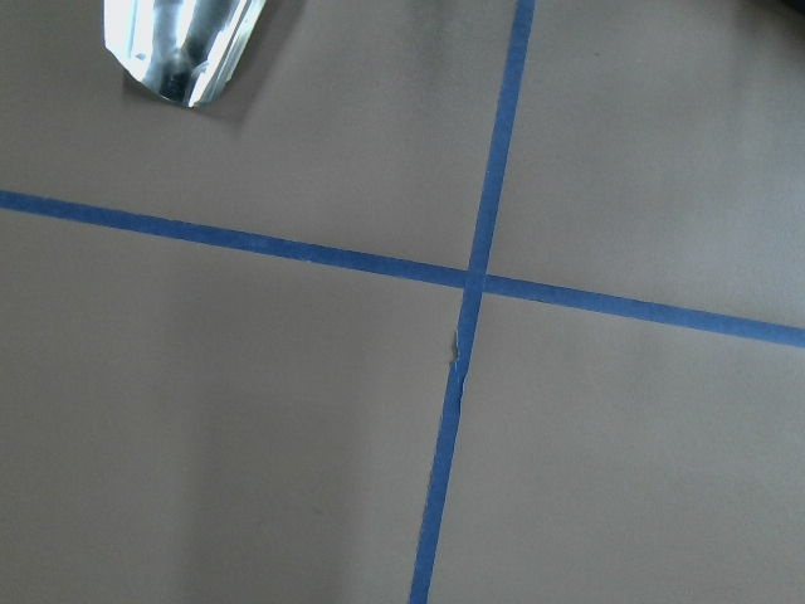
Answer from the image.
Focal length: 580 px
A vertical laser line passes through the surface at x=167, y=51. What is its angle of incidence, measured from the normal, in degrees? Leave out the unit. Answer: 10
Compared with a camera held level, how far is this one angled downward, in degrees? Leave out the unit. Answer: 89
